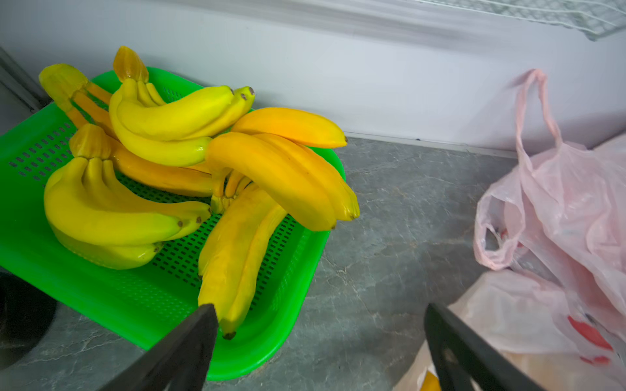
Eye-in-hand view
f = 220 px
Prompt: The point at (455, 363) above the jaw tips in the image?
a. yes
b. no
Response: b

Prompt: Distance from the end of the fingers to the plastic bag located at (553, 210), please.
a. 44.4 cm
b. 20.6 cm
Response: a

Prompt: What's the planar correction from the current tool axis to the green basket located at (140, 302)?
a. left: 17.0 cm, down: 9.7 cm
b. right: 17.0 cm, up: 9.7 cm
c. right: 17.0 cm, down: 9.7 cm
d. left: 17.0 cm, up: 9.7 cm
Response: a

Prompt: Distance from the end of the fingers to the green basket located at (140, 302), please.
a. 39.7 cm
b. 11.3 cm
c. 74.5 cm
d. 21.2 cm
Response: d

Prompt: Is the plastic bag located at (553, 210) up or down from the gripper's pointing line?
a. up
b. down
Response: b

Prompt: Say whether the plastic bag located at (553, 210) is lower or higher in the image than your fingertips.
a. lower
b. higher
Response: b

